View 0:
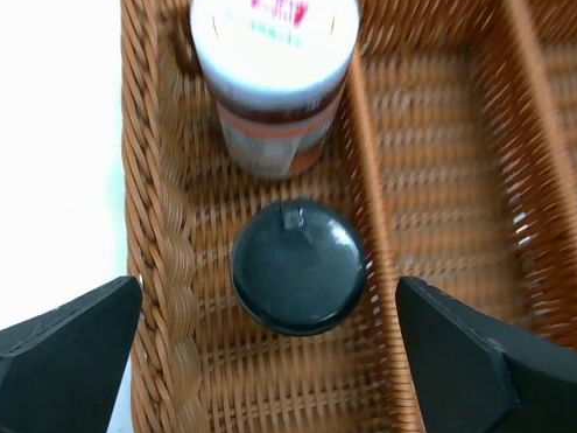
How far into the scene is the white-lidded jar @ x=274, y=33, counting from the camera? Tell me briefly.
Roughly 167 mm from the viewpoint.
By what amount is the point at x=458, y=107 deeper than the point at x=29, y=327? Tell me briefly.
About 169 mm.
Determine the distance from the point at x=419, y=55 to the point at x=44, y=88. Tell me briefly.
Close to 225 mm.
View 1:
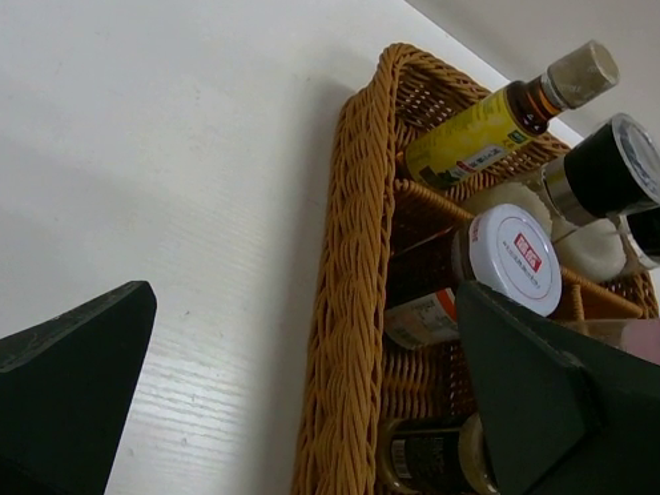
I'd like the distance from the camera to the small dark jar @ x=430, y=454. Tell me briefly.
Its depth is about 251 mm.
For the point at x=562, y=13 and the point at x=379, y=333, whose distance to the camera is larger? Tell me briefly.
It would be the point at x=562, y=13.
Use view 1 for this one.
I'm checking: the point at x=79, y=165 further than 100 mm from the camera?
Yes.
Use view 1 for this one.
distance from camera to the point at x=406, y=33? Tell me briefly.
I'd say 478 mm.
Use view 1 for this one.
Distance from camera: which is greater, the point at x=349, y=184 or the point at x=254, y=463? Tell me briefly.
I think the point at x=349, y=184.
